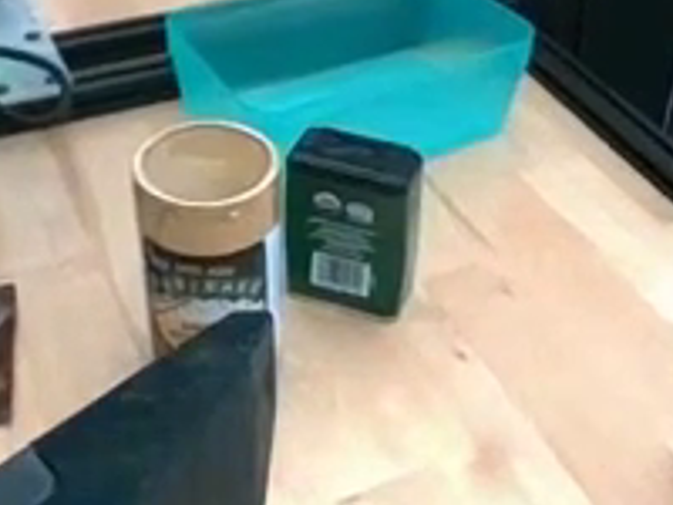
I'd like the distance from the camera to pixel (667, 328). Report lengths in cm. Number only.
52
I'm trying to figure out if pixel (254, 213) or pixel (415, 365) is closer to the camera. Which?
pixel (254, 213)
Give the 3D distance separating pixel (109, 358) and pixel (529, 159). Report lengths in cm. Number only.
27
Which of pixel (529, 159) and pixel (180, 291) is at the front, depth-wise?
pixel (180, 291)
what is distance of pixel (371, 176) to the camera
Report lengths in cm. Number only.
48
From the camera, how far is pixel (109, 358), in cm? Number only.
50
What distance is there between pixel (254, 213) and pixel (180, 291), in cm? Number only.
5
